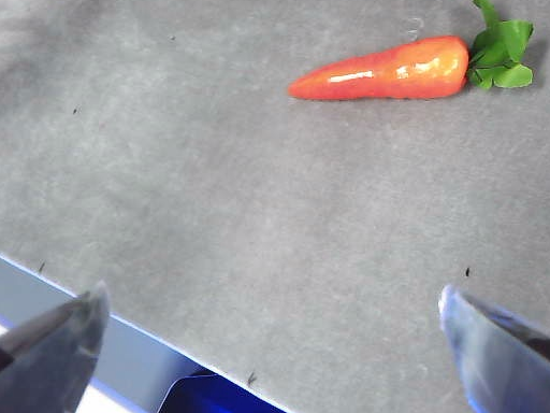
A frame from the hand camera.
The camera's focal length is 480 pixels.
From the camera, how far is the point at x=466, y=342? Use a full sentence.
The image puts the point at x=466, y=342 at a depth of 0.119 meters.
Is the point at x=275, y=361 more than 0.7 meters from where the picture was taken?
no
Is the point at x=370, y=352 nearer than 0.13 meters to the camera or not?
no
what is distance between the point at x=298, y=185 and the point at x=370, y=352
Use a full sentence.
A straight line from the point at x=298, y=185 to the point at x=370, y=352 would be 0.135 meters long.
